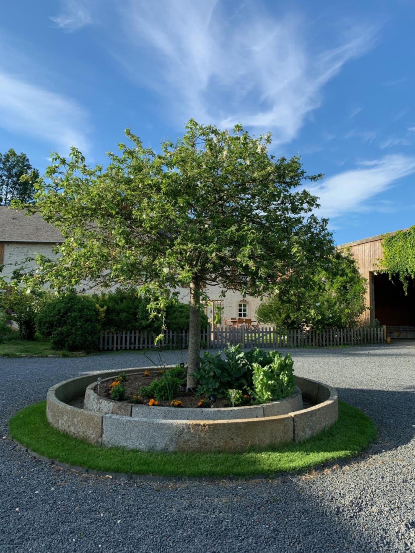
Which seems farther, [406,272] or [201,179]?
[406,272]

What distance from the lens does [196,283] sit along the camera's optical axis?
228 inches

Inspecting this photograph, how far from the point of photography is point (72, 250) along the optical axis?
17.4 feet

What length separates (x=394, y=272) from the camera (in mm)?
18516

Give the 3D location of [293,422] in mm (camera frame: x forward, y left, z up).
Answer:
(4645, -1042, -1766)

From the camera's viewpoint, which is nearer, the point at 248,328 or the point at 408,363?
the point at 408,363

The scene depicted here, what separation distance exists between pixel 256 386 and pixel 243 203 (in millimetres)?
2556

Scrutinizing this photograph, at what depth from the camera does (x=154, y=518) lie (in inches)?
124

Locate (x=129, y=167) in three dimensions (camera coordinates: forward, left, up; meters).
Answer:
(5.46, 1.11, 1.54)

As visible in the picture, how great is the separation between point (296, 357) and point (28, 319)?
11.3 m

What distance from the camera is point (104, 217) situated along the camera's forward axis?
17.3ft

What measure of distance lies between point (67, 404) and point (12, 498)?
214cm

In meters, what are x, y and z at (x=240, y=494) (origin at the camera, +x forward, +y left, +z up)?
(3.57, -0.30, -2.02)

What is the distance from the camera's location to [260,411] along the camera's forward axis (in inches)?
191

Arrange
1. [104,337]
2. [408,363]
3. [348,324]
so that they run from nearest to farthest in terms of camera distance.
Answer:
[408,363]
[104,337]
[348,324]

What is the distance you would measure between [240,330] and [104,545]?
14.7 meters

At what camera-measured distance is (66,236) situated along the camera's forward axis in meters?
5.76

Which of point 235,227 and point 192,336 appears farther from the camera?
point 192,336

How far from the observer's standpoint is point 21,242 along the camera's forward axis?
2380 centimetres

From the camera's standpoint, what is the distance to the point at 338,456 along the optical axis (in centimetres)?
444

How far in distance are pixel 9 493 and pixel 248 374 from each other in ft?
10.8

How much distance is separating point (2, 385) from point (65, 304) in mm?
5495

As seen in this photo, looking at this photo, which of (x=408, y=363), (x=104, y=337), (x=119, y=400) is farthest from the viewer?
(x=104, y=337)
